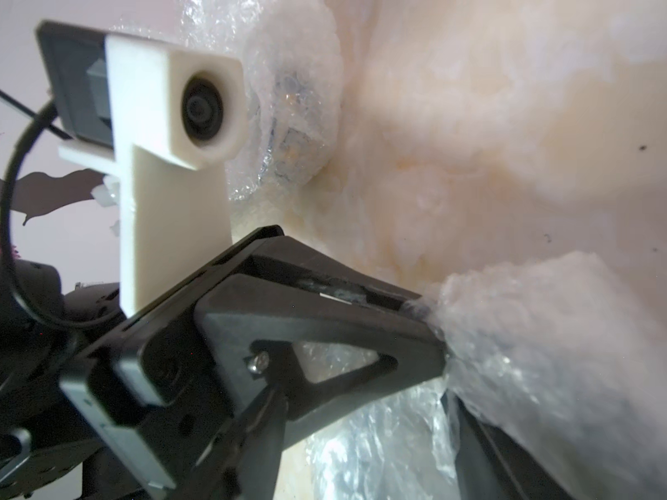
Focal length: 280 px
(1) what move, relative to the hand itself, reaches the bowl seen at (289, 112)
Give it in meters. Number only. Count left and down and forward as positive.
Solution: (0.048, -0.078, 0.118)
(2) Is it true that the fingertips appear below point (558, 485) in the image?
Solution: no
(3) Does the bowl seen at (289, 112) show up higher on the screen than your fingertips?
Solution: yes
